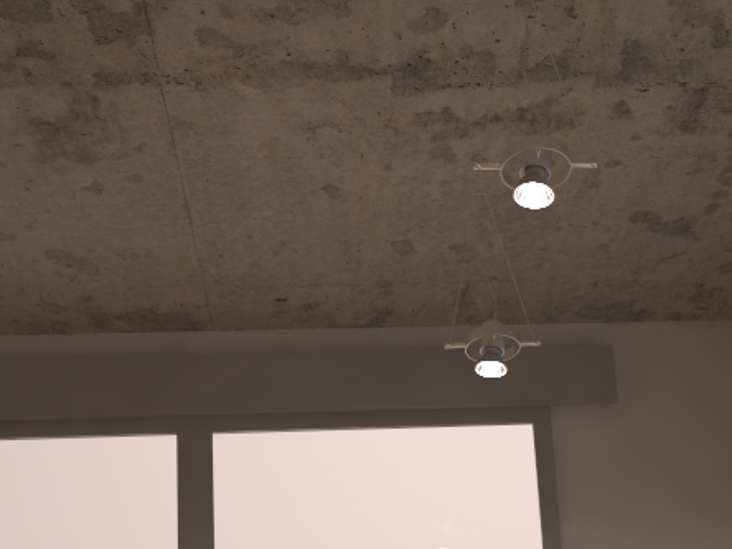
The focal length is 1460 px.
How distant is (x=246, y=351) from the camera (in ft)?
14.1

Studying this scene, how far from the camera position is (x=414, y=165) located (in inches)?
139

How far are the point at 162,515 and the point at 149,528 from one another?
5cm

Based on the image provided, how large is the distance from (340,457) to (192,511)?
17.4 inches

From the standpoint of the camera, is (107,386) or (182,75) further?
(107,386)

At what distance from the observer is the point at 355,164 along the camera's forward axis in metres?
3.51

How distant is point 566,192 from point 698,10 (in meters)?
0.74

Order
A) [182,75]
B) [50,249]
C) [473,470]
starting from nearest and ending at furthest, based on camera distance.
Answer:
[182,75]
[50,249]
[473,470]

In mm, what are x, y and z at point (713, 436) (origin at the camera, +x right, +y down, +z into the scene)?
(1021, 466, 4212)

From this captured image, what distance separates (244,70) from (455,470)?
1467 mm

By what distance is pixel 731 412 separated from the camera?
4248 millimetres

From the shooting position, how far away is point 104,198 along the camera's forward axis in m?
3.63

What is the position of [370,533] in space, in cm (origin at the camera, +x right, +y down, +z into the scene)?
(1, 72, 406)

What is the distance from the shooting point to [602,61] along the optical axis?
316 centimetres

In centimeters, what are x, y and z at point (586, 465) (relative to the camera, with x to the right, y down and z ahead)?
(64, 55, 417)

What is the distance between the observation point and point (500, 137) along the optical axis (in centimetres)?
342

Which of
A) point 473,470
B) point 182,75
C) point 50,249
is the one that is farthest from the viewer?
point 473,470

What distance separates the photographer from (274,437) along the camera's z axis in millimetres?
4181

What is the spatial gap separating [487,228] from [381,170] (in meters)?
0.40

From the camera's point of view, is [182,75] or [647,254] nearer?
[182,75]

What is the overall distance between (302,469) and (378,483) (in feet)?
0.72

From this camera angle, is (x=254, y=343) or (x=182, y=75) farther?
(x=254, y=343)

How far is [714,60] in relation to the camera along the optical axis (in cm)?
316
